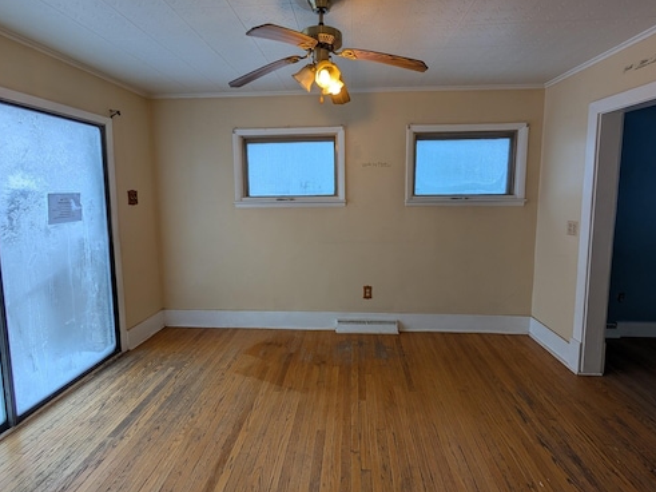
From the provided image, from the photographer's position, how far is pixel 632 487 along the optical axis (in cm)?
166

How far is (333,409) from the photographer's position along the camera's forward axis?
224 cm

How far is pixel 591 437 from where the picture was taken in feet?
6.46

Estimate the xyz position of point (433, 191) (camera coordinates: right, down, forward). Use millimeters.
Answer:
(1082, -570, 3193)

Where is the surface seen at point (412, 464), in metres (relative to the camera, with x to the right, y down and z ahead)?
(0.46, 1.16, 1.81)

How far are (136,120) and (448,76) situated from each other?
116 inches

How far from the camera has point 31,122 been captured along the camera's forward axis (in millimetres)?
2045

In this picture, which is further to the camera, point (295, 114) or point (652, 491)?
point (295, 114)

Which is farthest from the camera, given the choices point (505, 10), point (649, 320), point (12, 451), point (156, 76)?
point (649, 320)

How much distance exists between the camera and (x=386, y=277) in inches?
131

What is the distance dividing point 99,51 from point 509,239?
12.5ft

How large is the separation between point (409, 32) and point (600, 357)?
2.81 meters

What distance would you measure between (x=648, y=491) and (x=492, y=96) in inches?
115

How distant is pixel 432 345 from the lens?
122 inches

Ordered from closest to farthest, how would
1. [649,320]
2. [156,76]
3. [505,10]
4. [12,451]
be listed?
[505,10], [12,451], [156,76], [649,320]

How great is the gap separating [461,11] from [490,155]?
70.1 inches

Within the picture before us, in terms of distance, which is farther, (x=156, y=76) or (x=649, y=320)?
(x=649, y=320)

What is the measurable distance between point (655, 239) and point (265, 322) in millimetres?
3927

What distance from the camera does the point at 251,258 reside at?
340 centimetres

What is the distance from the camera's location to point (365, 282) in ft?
11.0

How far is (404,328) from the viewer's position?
3.39 m

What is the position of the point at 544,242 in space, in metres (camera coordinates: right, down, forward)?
(2.07, -0.05, 3.02)

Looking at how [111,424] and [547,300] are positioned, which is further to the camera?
[547,300]
